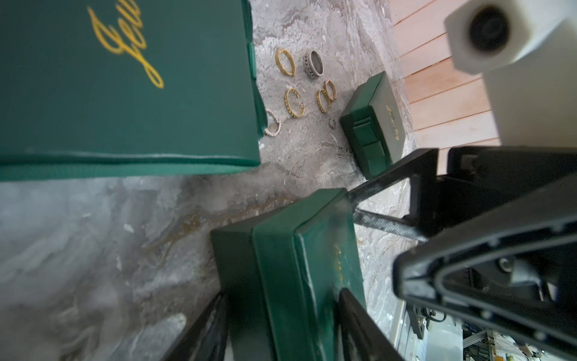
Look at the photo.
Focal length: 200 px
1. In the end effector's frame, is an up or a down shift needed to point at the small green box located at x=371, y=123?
Up.
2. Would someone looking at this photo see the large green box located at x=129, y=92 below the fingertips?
No.
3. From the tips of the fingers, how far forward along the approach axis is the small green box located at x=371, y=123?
128 mm.
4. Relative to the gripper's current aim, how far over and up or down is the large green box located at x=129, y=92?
Left: 39 mm and up: 85 mm.
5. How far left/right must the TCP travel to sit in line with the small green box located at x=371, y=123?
Right: 82 mm.
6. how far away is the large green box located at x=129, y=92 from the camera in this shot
51 mm.
